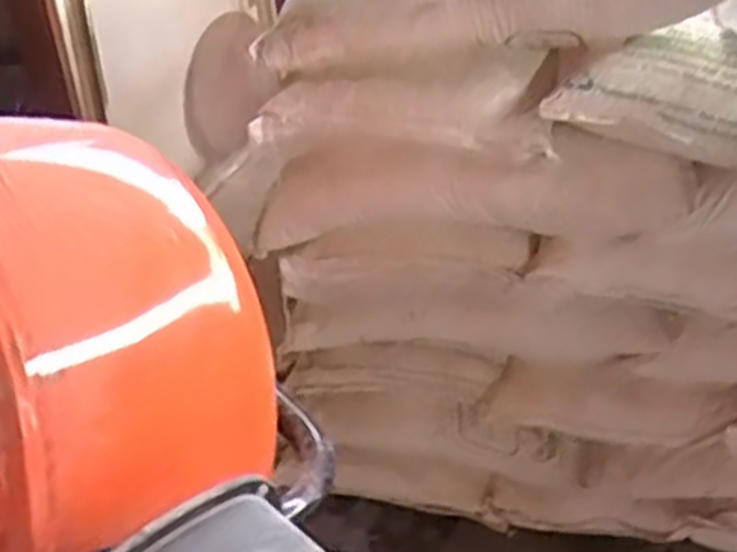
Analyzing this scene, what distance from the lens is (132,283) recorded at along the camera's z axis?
88.5 centimetres

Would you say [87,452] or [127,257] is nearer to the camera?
[87,452]

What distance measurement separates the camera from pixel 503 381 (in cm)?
170.5

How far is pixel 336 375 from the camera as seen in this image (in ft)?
5.81

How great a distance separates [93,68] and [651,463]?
154.4 cm

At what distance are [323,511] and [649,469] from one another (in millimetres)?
666

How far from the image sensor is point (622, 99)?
4.313 ft

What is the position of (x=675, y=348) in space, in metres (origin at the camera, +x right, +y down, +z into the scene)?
(0.512, 0.121, 1.571)

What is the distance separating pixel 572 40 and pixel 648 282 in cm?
40.5

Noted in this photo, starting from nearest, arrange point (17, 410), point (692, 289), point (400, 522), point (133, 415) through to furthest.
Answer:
point (17, 410), point (133, 415), point (692, 289), point (400, 522)

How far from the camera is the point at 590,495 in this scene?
1.80 metres

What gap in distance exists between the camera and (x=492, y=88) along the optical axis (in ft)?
4.52

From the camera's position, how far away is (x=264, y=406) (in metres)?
1.00

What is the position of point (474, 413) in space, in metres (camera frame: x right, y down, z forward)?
(0.195, 0.253, 1.756)

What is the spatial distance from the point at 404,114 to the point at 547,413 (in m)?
0.65

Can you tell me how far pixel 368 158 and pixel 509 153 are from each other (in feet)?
0.71

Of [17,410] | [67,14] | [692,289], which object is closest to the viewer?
[17,410]

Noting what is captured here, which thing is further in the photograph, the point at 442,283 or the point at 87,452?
the point at 442,283

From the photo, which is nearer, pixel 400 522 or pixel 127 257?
pixel 127 257

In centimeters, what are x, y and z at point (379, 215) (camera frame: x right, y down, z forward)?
(1.7, -9.7, 152.1)

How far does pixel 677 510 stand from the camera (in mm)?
1775

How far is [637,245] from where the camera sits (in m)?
1.46

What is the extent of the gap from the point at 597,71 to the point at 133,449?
0.82 meters
